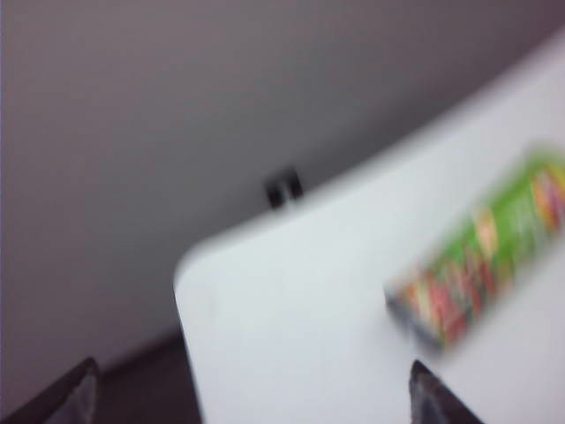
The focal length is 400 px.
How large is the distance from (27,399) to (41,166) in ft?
2.596

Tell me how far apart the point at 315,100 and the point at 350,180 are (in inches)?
14.93

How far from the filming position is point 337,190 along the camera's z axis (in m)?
0.516

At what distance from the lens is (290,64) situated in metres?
0.770

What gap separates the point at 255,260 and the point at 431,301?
0.225 m

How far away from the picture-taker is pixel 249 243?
502 mm

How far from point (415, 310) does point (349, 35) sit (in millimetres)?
617

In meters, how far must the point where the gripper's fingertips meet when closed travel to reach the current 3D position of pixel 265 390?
0.324

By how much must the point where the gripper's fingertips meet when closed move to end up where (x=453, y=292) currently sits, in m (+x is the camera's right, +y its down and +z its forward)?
(0.141, 0.027, 0.231)

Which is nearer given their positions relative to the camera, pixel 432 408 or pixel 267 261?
pixel 432 408

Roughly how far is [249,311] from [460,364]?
21.6cm

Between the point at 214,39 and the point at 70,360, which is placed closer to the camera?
the point at 214,39

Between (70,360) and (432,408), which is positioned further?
(70,360)

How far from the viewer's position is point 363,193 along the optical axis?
501 millimetres

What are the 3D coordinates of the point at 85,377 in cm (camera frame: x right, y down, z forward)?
(-4.6, 3.7, 9.1)

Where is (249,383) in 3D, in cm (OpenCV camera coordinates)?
(-4.0, 16.9, 39.7)

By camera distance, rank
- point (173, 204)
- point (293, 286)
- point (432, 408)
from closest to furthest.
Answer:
point (432, 408), point (293, 286), point (173, 204)

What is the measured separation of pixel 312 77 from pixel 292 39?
3.59 inches

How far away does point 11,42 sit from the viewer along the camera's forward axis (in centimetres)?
57.1

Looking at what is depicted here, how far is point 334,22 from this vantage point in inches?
29.67

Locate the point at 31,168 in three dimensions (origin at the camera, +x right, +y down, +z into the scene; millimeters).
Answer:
(-448, -78, 698)

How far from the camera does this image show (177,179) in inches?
32.84

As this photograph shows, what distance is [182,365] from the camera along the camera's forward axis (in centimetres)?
118.8

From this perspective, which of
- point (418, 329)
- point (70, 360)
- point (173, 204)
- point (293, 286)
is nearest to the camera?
point (418, 329)

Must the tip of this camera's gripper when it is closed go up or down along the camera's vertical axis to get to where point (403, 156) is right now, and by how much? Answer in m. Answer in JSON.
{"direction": "up", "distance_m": 0.111}

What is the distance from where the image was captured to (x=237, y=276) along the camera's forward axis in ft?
1.562

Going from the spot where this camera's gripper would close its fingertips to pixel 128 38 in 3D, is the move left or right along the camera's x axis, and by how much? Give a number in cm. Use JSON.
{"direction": "left", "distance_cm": 24.4}
